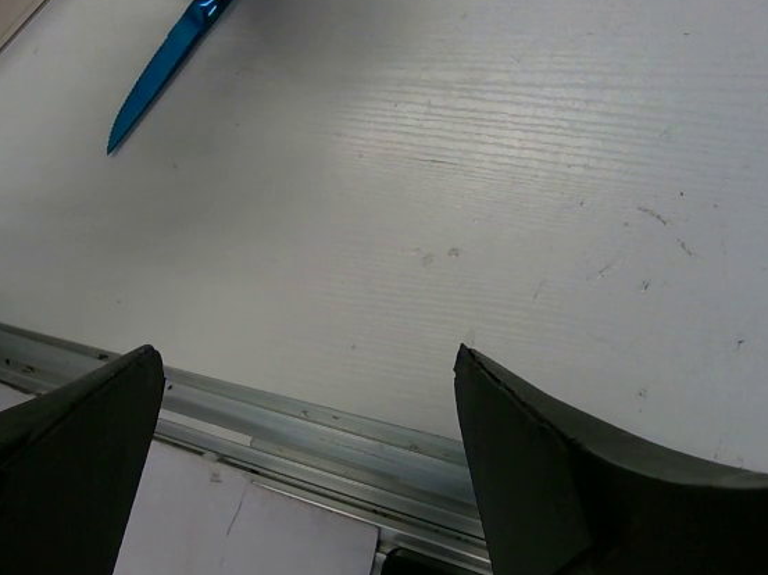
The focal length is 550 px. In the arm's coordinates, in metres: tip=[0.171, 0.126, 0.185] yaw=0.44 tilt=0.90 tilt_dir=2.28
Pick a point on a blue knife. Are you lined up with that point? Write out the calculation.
Blue knife: at (199, 18)
Spot straight below the gripper: (414, 317)
Offset right in the picture ≈ -0.139 m
Offset up in the picture ≈ 0.187 m
Picture right, in the arm's axes = (cos(yaw), sin(yaw)) = (cos(0.44), sin(0.44)) = (0.905, 0.426)
Picture up, in the arm's axes = (-sin(yaw), cos(yaw)) = (-0.426, 0.905)
Move = offset right × picture right + offset up × picture up = -0.139 × (0.905, 0.426) + 0.187 × (-0.426, 0.905) = (-0.205, 0.110) m
Target = tip + move = (0.171, 0.126) + (-0.205, 0.110) = (-0.034, 0.236) m
Length of the move = √((-0.205)² + 0.110²) = 0.233 m
Lined up (within 0.02 m)? 0.233 ≥ 0.02, so no
